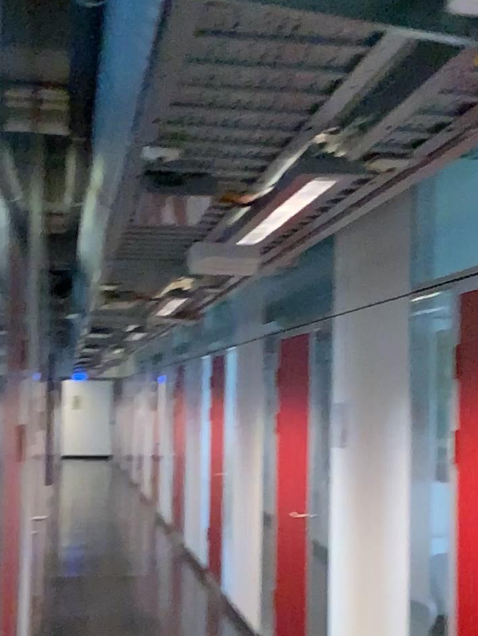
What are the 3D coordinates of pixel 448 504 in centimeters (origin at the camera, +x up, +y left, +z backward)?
(-66, -75, -381)

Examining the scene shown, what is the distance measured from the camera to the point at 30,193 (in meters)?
4.10

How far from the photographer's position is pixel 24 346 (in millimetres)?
3781

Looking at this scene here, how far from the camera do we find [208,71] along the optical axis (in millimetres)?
2049

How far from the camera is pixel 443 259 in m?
4.29

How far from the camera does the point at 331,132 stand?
245 cm

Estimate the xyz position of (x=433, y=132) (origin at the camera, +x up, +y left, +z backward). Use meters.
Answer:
(0.41, -0.43, -2.40)

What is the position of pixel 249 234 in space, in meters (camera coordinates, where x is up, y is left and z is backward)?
(0.27, -0.04, -3.58)

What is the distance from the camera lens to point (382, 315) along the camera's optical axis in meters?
4.61

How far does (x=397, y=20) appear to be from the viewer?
166cm

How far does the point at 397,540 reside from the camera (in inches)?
170

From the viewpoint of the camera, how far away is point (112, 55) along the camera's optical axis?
2829 mm
